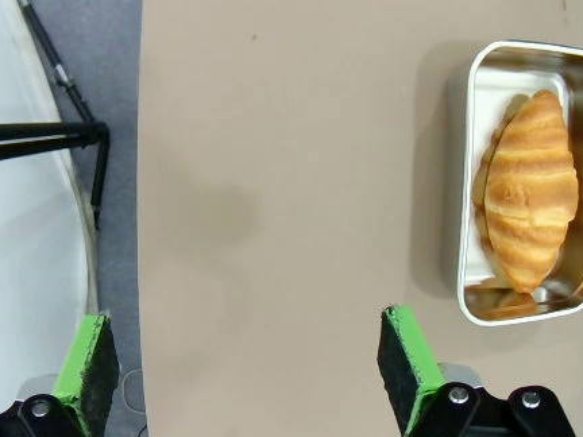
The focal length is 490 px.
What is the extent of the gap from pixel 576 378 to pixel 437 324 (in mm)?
173

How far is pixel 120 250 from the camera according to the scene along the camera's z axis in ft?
3.850

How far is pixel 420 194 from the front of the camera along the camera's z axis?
343mm

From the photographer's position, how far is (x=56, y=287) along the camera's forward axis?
0.951 metres

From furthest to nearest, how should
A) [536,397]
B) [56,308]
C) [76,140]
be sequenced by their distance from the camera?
[56,308] → [76,140] → [536,397]

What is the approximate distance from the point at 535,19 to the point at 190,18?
25.6 centimetres

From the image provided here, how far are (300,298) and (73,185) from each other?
89.5 cm

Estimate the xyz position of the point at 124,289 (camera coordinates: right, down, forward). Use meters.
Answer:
(-0.425, 0.185, 1.199)

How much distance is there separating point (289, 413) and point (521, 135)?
27.2 cm

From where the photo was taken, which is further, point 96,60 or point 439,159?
point 96,60

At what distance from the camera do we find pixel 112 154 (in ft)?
3.671

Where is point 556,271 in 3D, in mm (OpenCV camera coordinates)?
(213, 44, 354)

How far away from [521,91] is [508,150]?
5.6 centimetres

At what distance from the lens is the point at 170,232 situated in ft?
1.096

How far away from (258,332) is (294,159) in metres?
0.129

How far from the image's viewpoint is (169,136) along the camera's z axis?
1.051 feet

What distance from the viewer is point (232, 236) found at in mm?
338

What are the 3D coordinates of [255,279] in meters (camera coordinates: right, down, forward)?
(-0.025, 0.044, 0.346)

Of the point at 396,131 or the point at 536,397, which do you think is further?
the point at 396,131

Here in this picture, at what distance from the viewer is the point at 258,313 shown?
352 mm

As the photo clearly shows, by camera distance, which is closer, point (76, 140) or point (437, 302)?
point (437, 302)

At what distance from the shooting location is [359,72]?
0.322 metres

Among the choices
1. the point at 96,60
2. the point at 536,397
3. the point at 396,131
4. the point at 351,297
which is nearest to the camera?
the point at 536,397
